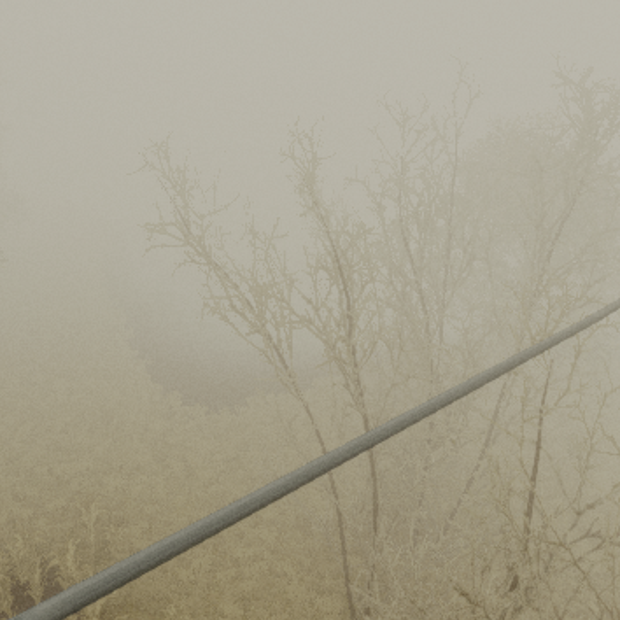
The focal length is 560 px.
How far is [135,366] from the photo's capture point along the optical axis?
25784 mm

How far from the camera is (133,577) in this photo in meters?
1.46

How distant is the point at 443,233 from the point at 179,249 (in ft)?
96.1

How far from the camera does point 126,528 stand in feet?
52.2

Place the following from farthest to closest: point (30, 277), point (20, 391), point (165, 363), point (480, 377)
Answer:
point (30, 277), point (165, 363), point (20, 391), point (480, 377)

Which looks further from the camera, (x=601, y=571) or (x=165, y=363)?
(x=165, y=363)

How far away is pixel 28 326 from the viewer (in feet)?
98.9

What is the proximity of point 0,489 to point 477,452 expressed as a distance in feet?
55.4

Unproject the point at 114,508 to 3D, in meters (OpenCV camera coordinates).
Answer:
(-6.11, 6.21, 16.50)

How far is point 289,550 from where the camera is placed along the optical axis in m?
16.0

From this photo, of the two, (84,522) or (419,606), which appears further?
(84,522)

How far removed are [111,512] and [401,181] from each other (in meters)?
12.8

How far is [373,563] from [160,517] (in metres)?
7.57

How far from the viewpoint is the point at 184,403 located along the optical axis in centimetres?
2387

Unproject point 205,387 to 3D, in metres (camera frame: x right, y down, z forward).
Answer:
(-4.94, 3.66, 25.41)

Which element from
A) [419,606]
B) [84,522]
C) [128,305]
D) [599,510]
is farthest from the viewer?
[128,305]

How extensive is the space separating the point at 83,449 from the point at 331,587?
10.7 metres

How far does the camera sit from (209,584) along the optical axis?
14.6m

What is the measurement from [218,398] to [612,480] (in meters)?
15.0

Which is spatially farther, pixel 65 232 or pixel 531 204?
pixel 65 232

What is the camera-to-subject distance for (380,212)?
578 inches

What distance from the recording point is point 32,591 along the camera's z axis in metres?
13.9
